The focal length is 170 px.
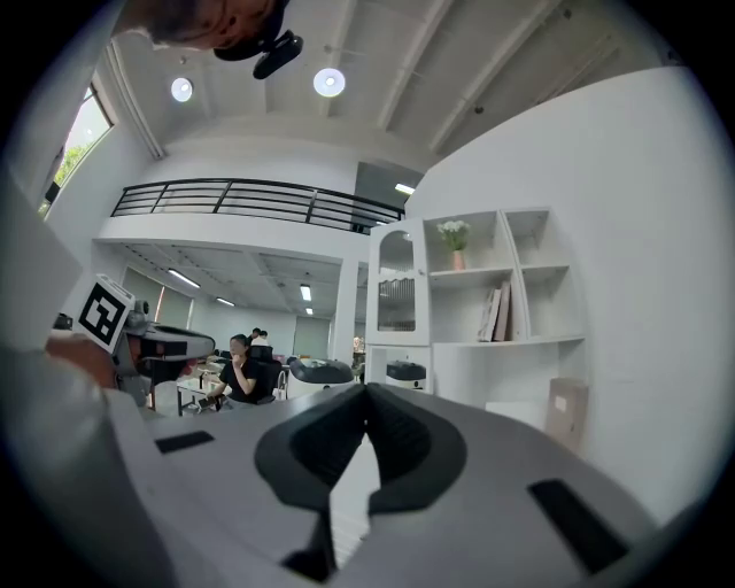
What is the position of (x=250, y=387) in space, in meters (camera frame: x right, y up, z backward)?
(-1.065, -0.832, -1.291)

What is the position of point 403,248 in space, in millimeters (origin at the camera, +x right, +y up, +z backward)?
(179, 240, -851)

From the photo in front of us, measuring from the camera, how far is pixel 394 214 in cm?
315.2

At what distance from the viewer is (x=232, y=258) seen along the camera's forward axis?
2676 mm

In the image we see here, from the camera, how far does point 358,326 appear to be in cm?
544.0

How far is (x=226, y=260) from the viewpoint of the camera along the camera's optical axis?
8.906 ft

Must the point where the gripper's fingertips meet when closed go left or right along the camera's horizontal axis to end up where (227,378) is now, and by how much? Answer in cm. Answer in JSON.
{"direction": "left", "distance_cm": 135.1}

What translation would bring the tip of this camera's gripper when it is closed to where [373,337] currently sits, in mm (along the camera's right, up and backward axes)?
(33, -139, -692)

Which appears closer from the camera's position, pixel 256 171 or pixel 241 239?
pixel 241 239

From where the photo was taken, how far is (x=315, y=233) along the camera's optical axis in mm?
2258

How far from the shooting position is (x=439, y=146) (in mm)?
3825

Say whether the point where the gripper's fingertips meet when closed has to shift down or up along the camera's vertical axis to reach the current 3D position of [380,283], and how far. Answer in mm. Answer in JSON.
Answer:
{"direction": "up", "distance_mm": 117}

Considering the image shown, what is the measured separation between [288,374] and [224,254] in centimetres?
263.2

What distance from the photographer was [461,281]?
816 millimetres

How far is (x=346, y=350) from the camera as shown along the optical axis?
2.01 meters

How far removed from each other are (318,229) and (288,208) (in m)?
0.75

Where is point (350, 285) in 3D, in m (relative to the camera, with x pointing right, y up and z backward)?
(-0.230, 0.140, -2.260)

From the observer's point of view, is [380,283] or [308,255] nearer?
[380,283]

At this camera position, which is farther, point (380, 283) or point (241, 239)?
point (241, 239)

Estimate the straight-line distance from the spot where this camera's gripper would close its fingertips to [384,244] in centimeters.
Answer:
87.0

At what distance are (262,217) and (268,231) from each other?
0.26 meters

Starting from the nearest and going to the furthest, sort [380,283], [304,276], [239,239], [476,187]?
[380,283] < [476,187] < [239,239] < [304,276]

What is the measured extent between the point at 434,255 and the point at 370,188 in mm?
4082

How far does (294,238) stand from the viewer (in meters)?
2.16

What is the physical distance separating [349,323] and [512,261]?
1.80 m

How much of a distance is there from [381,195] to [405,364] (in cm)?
447.2

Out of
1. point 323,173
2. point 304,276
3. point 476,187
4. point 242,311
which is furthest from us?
point 242,311
